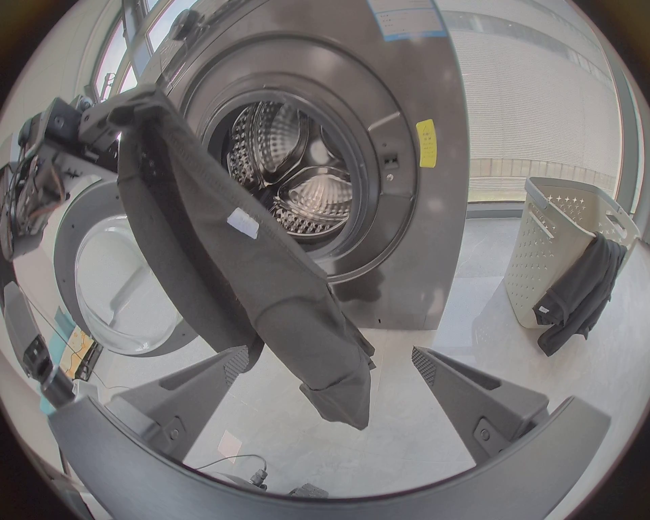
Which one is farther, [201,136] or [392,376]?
[392,376]

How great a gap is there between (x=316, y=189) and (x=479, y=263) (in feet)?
2.183

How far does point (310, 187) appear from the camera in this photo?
0.564m

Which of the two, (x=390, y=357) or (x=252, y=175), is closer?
(x=390, y=357)

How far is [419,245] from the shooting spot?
10.26 inches

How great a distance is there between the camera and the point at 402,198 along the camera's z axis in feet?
0.730

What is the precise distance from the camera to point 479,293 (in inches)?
18.19

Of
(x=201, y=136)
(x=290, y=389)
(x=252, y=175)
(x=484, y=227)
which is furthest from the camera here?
(x=484, y=227)

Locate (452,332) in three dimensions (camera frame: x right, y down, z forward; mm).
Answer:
(368, 211, 421)

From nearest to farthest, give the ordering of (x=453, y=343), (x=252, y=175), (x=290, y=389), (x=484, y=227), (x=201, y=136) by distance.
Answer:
(x=201, y=136) < (x=453, y=343) < (x=290, y=389) < (x=252, y=175) < (x=484, y=227)

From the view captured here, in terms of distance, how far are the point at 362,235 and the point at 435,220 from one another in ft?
0.381

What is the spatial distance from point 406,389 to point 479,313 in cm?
31.7

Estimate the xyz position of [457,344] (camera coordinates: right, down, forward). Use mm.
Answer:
(368, 237, 390)

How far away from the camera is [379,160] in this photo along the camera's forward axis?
0.200 metres

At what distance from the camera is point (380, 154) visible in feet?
0.638

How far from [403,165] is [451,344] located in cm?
48.2

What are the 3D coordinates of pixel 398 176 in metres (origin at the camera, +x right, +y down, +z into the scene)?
(0.094, -0.108, 0.204)

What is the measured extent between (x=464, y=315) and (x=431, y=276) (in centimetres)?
30.3

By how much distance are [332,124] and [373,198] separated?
0.114m

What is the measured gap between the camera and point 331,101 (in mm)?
166

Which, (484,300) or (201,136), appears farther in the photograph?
(484,300)

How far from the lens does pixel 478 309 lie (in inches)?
16.89

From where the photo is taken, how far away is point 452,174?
0.174 metres
